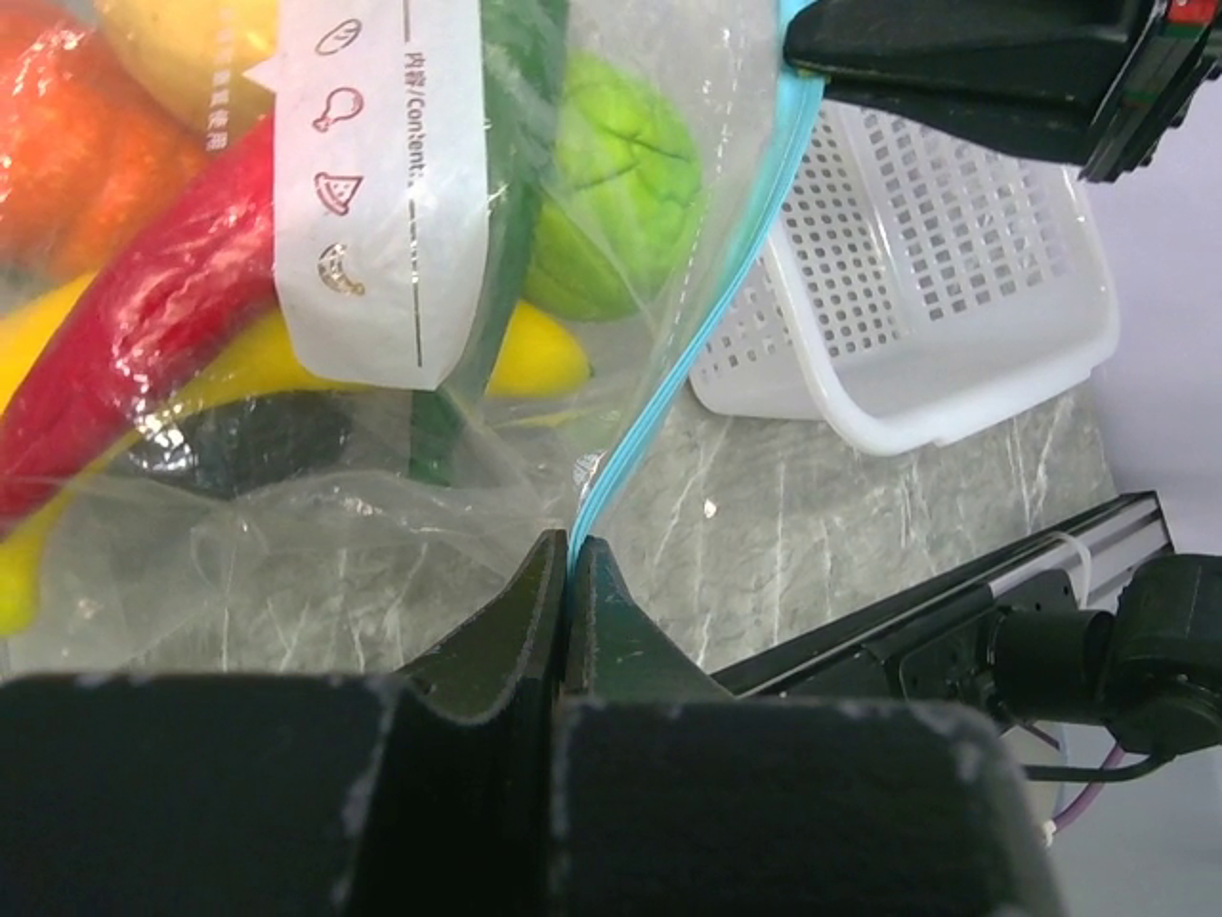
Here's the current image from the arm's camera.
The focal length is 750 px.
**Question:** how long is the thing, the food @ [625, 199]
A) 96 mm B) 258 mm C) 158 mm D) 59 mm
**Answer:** D

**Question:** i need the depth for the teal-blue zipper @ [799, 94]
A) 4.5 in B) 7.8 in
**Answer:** B

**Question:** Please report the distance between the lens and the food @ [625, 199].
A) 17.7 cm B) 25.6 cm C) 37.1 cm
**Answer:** A

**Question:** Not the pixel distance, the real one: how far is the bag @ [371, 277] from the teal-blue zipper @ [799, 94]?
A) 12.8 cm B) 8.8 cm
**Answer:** A

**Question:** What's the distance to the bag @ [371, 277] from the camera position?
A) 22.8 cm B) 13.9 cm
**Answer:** B

